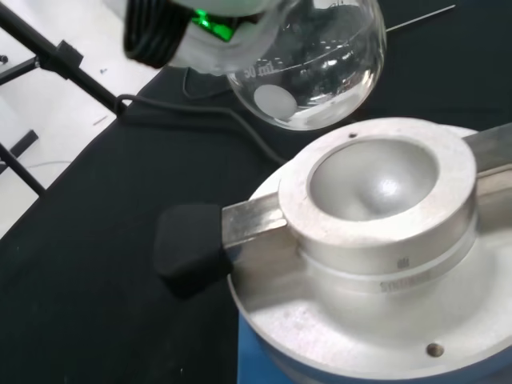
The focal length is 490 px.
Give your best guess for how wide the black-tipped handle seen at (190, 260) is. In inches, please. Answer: It's about 1.1 inches across.
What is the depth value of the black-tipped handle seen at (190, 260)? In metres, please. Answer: Close to 0.198 metres.
